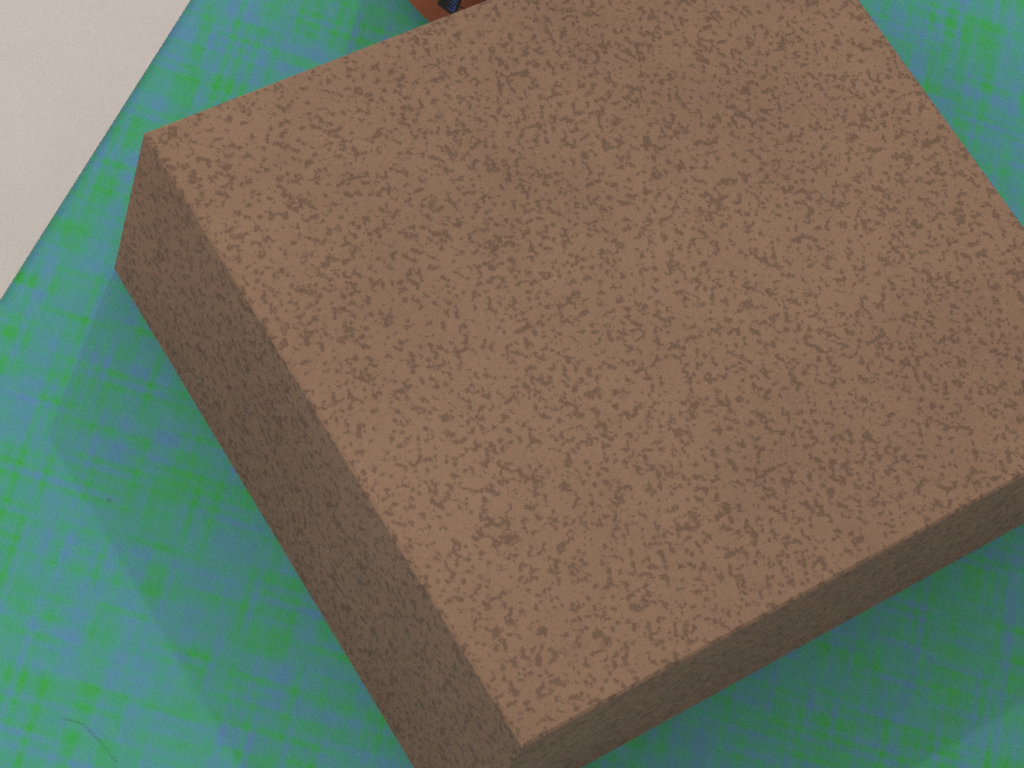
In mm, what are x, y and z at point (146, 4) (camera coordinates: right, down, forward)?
(-115, -119, 814)

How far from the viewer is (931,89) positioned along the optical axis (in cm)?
87.6

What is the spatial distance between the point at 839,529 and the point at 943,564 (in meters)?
0.097

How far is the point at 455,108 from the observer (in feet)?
2.399

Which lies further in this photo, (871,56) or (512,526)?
(871,56)

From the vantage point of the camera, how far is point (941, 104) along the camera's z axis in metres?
0.874

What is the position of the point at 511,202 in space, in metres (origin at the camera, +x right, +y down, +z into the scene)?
(0.000, -0.051, 0.721)

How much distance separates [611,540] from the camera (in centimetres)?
68.1

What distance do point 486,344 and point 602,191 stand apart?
6.3 centimetres

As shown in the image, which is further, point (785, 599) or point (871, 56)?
point (871, 56)

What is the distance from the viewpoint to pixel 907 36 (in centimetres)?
88.4

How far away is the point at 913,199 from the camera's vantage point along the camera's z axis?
756 millimetres

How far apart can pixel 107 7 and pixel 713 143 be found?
20.1 centimetres

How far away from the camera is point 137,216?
734 mm

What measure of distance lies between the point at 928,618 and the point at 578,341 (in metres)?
0.156

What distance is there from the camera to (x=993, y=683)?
30.66 inches

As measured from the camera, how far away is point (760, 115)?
75.6 cm

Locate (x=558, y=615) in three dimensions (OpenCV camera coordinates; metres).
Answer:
(0.012, 0.060, 0.668)

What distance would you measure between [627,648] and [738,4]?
0.699 ft

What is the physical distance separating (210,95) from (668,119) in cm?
15.1
